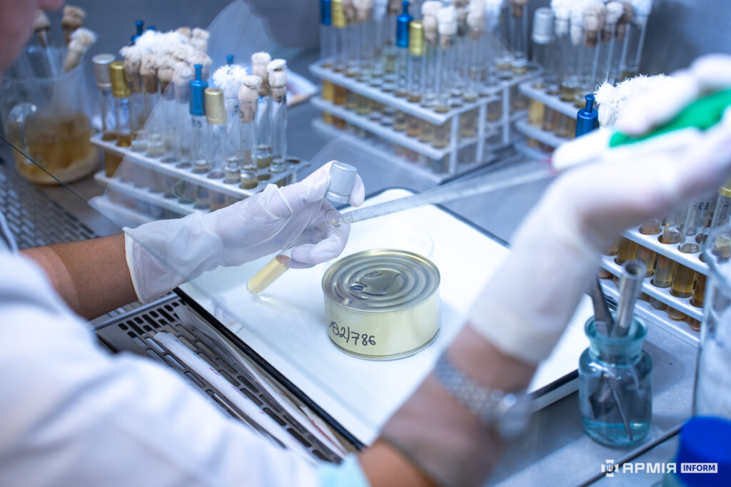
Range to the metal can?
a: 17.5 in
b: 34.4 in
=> b
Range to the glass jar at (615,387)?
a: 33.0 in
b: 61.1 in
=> a
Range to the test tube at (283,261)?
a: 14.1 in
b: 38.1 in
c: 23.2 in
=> b
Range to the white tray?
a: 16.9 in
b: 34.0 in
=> b
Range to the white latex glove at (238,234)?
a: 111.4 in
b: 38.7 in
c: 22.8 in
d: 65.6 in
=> b
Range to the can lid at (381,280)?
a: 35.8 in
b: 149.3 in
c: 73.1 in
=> a
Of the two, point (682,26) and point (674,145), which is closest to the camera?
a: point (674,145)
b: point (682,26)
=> a
